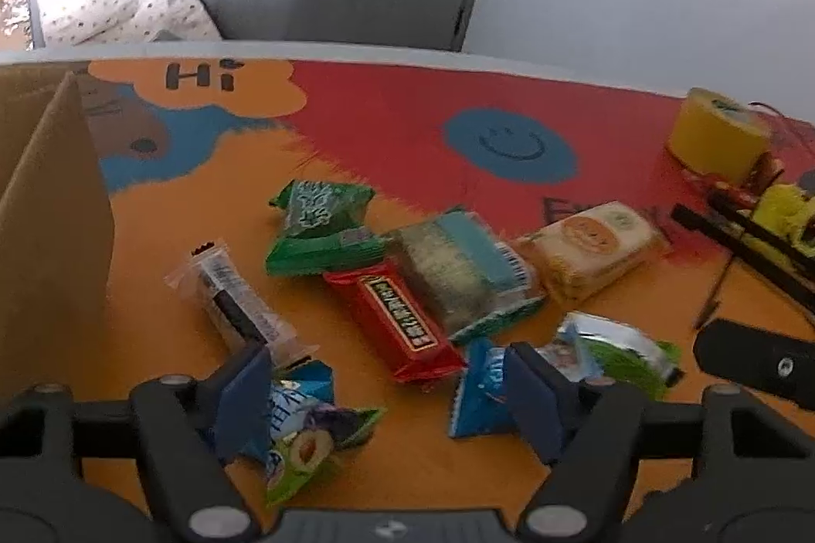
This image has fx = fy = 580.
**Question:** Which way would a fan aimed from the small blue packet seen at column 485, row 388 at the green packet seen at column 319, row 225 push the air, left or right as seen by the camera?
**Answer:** left

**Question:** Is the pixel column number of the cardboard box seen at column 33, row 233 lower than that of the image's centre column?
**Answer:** yes

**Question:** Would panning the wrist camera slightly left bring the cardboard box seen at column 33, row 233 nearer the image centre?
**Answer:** yes

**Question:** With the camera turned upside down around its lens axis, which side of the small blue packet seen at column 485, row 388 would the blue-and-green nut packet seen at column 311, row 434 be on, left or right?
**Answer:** right

